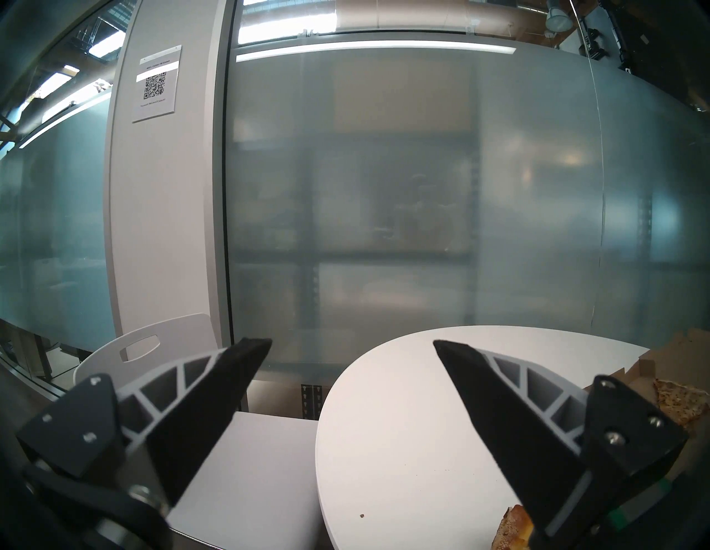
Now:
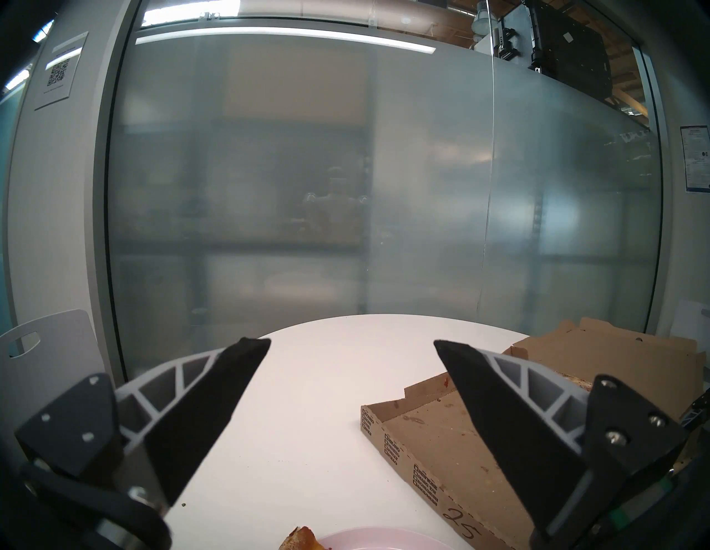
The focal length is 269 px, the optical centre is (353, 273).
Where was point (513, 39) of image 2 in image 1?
[598, 39]
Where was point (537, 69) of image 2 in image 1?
[627, 69]
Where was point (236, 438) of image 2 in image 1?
[388, 446]
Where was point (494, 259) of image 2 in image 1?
[608, 267]
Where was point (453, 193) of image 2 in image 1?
[566, 197]
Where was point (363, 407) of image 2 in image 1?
hidden
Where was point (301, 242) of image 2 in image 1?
[407, 250]
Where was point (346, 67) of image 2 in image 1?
[448, 74]
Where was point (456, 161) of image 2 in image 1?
[567, 163]
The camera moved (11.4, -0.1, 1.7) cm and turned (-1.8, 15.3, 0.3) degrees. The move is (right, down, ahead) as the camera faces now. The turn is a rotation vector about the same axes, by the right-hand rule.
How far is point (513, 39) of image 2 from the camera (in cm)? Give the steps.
Same point in image 1: (598, 39)
Lens distortion: too large to triangulate
Depth ≈ 107.0 cm
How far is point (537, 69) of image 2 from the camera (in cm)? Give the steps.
Same point in image 1: (627, 69)
Lens distortion: too large to triangulate
Depth ≈ 97.9 cm
